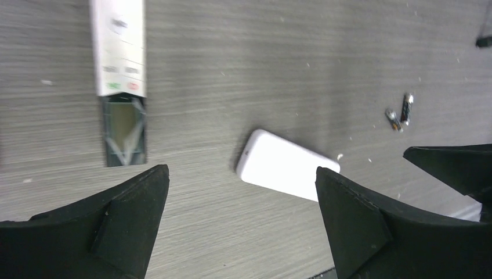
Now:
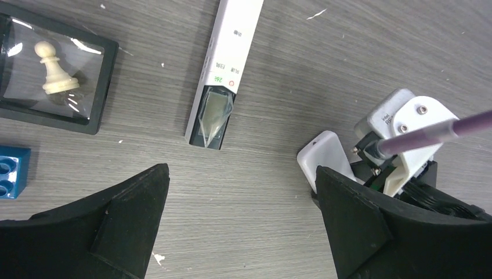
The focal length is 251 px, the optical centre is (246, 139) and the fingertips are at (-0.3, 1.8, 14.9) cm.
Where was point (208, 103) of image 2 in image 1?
[112, 116]
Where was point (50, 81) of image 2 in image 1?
out of view
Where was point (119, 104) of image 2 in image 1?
[9, 140]
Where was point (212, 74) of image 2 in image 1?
[102, 82]
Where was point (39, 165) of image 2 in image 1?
out of view
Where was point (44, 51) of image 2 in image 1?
out of view
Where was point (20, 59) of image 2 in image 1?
out of view
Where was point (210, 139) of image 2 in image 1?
[129, 155]
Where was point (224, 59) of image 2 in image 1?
[111, 60]
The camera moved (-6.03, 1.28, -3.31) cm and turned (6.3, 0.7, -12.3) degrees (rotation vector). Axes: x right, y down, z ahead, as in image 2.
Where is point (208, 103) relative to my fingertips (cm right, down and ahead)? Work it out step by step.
In image 1: (112, 116)
Lens distortion: small
Without the rotation = (112, 116) rotated by (-6.3, -0.7, 12.3) degrees = (114, 115)
Disparity in x = 114 - 208 = -94 px
Pixels from centre = 114 - 246 = -132 px
Depth = (focal length * move right - pixels from centre * move ahead) / disparity = (251 * (-6.03) - (-132) * (-3.31)) / (-94) = (-1513.53 - 436.92) / (-94) = -1950.45 / (-94) = 20.7 cm
Right of the camera = (x - centre x) * depth / focal length = (208 - 246) * 20.7 / 251 = -3.1 cm
Down from the camera = (y - centre y) * depth / focal length = (103 - 139) * 20.7 / 251 = -3.0 cm
From the fingertips = (right, down, depth) - fingertips = (-3.1, -3.0, 20.7) - (-0.3, 1.8, 14.9) = (-2.8, -4.8, 5.8) cm
If I closed now, would that point be between the fingertips? no
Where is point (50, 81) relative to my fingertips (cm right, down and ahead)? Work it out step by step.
In image 1: out of view, so can't triangulate
Depth ≈ 16.4 cm
Right of the camera ≈ -13.0 cm
Down from the camera ≈ -3.9 cm
From the fingertips = (right, down, depth) - fingertips = (-13.0, -3.9, 16.4) - (-0.3, 1.8, 14.9) = (-12.7, -5.7, 1.5) cm
If I closed now, would that point be between the fingertips? no
